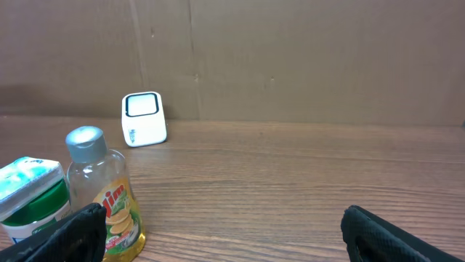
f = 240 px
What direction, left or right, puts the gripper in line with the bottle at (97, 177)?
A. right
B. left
B
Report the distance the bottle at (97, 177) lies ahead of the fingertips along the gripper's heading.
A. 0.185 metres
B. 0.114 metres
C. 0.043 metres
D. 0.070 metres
B
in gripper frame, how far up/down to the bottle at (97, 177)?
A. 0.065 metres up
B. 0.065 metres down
B
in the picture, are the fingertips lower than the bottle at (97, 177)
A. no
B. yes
B
